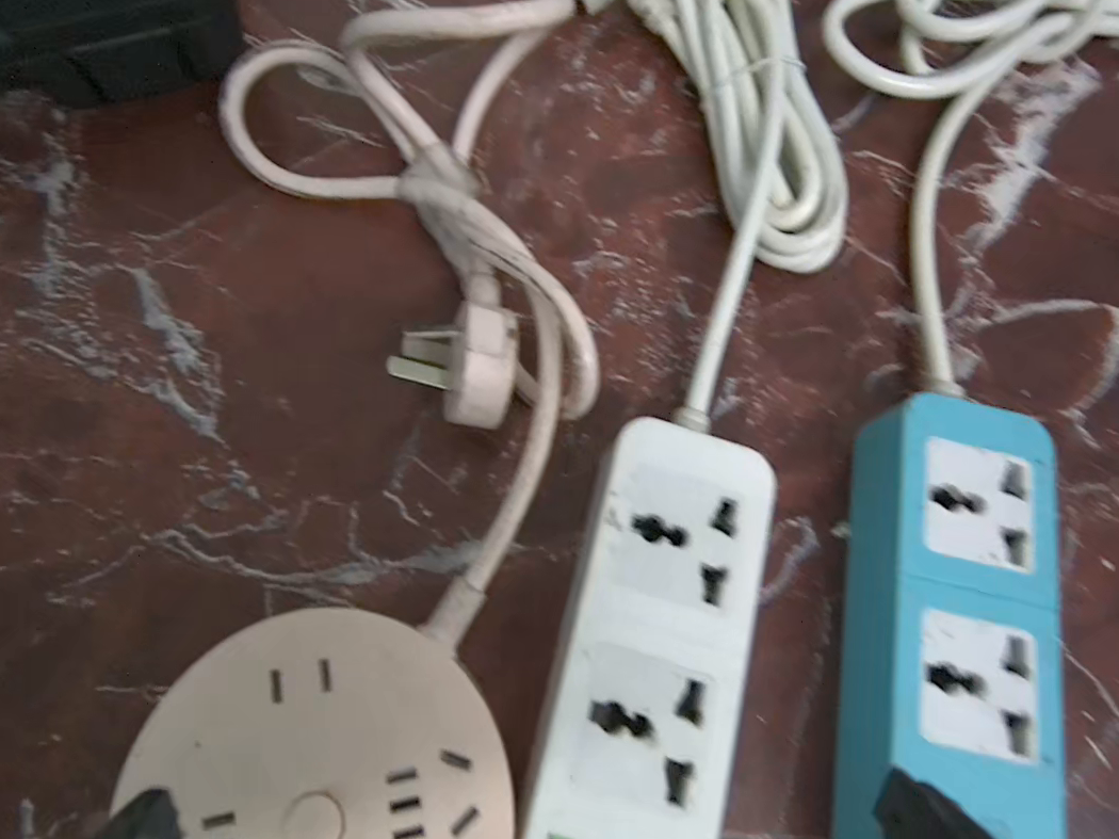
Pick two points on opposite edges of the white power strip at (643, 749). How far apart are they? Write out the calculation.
Actual span: about 5.2 cm
Opposite edges: (542, 729), (731, 767)
Span in the image = sqrt((731 - 542)^2 + (767 - 729)^2) = 193 px
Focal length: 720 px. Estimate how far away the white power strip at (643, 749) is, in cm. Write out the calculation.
Depth = focal length * actual span / span in the image = 720 * 5.2 / 193 = 19.4 cm
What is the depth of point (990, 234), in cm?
28.5
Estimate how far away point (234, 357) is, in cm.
24.5
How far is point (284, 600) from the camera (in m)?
0.22
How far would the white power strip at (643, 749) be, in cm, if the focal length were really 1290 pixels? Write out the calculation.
Depth = focal length * actual span / span in the image = 1290 * 5.2 / 193 = 34.8 cm
